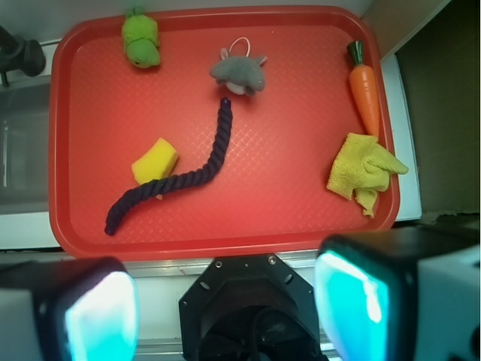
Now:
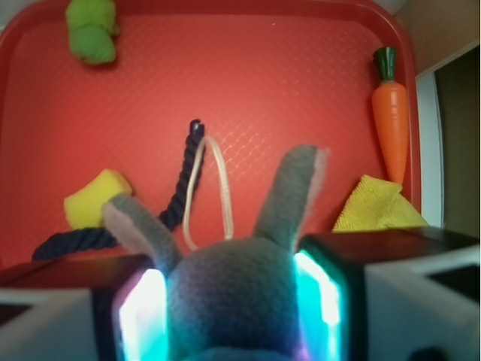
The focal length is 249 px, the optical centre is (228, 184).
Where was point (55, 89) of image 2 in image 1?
[112, 88]
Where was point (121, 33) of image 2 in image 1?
[160, 45]
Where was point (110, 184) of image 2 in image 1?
[166, 147]
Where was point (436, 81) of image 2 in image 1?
[398, 62]
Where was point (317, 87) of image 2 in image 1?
[309, 74]
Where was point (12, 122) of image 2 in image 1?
[78, 114]
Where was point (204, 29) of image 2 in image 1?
[223, 39]
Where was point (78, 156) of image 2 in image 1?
[135, 136]
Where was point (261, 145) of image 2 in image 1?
[272, 118]
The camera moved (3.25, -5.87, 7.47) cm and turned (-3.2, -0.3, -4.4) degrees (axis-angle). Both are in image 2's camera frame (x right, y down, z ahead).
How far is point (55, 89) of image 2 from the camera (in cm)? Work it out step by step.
In image 1: (112, 88)
Lens distortion: too large to triangulate
Estimated depth: about 23.0 cm
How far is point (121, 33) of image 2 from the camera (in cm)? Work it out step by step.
In image 1: (160, 45)
Lens distortion: too large to triangulate
Estimated depth: about 23.1 cm
